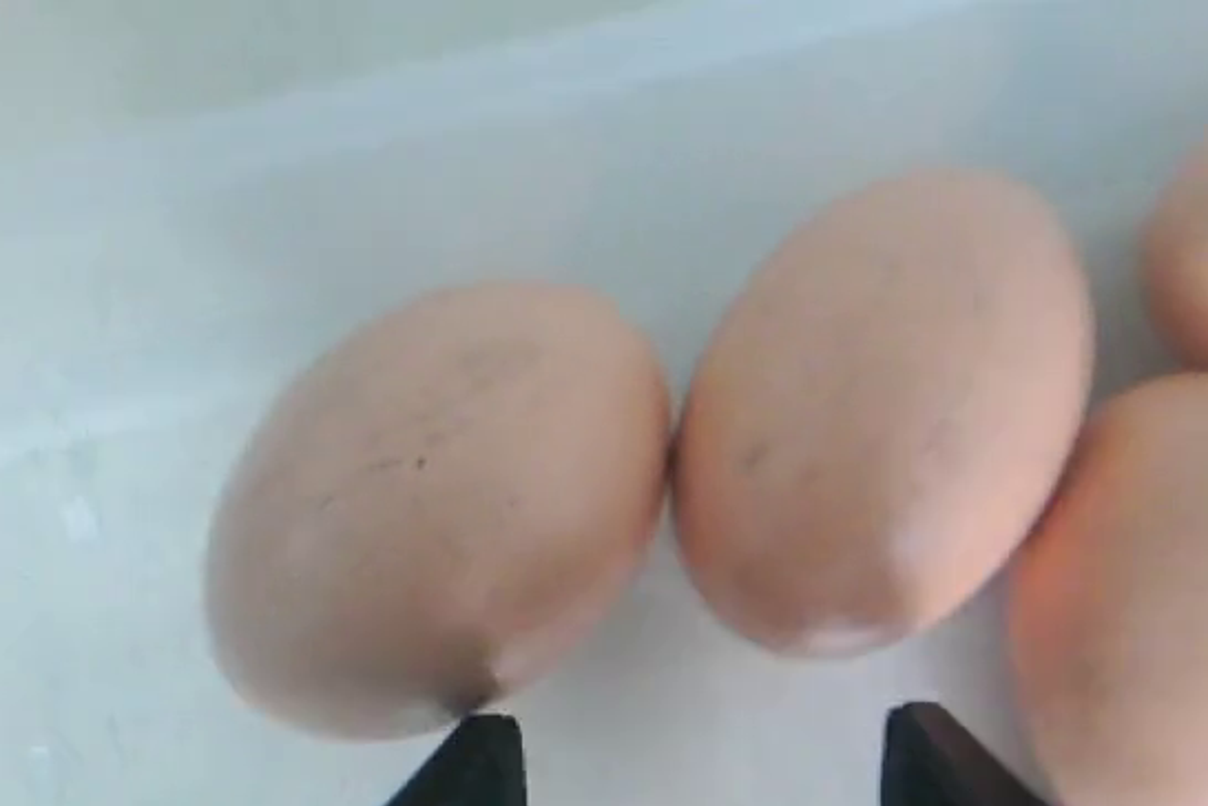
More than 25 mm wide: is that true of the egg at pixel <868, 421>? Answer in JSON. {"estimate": true}
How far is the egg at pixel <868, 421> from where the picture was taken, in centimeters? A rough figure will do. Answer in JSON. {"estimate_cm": 11}
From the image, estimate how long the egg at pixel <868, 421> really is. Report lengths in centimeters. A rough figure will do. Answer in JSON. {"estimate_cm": 6}
